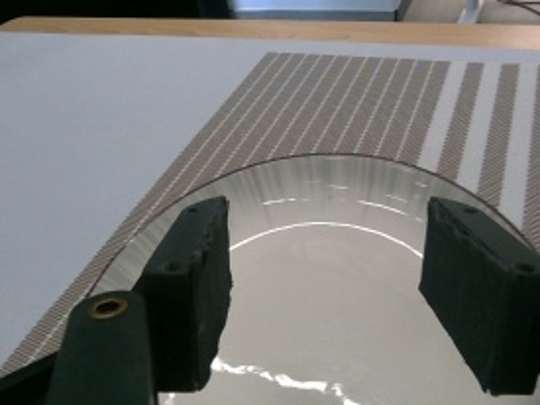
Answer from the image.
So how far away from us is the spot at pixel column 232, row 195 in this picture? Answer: Around 22 cm
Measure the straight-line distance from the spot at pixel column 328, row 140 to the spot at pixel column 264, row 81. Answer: Around 10 cm
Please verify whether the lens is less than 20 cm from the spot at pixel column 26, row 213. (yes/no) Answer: No
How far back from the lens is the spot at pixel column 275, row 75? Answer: Around 34 cm
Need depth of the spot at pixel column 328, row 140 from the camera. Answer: Around 27 cm
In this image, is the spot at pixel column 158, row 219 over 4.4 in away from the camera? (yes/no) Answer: Yes
